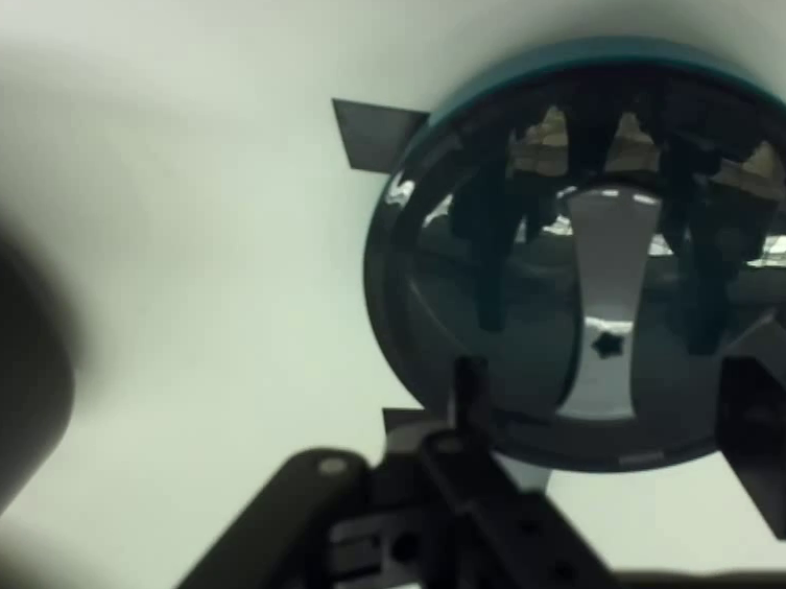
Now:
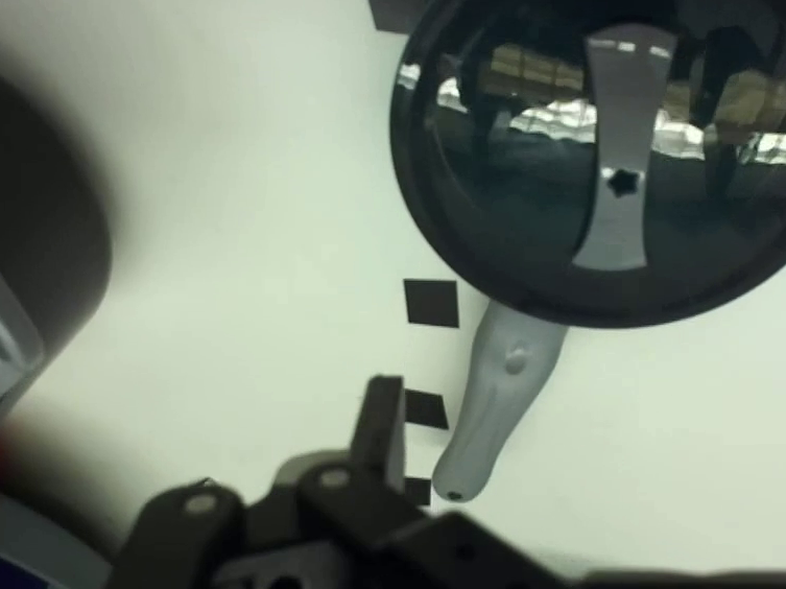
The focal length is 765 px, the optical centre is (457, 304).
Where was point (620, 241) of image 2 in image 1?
[606, 396]
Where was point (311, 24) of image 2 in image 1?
[283, 162]
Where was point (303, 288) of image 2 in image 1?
[276, 415]
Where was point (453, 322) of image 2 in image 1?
hidden
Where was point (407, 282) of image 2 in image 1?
[386, 411]
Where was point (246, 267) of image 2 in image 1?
[217, 394]
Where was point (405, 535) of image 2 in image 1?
on the gripper
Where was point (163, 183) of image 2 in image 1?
[129, 312]
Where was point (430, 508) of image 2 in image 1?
out of view
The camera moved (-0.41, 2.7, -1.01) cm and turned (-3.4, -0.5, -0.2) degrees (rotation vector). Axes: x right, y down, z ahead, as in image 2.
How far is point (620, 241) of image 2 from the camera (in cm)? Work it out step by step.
Same point in image 1: (606, 396)
Lens distortion: small
Without the rotation = (606, 396) rotated by (3.4, 0.5, 0.2) degrees = (612, 351)
Shift in y = 351 − 241 = 110 px
Pixels from centre = 351 − 304 = 47 px
Depth = (focal length × move down − pixels from centre × move ahead) / shift = (765 × 2.7 − 47 × (-1.01)) / 110 = (2065.5 − (-47.47)) / 110 = 2112.97 / 110 = 19.2 cm
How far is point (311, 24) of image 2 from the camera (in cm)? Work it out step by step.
Same point in image 1: (283, 162)
Lens distortion: small
Without the rotation = (283, 162) rotated by (3.4, 0.5, 0.2) degrees = (288, 114)
Shift in y = 114 − 24 = 90 px
Pixels from centre = 114 − 304 = -190 px
Depth = (focal length × move down − pixels from centre × move ahead) / shift = (765 × 2.7 − (-190) × (-1.01)) / 90 = (2065.5 − 191.9) / 90 = 1873.6 / 90 = 20.8 cm
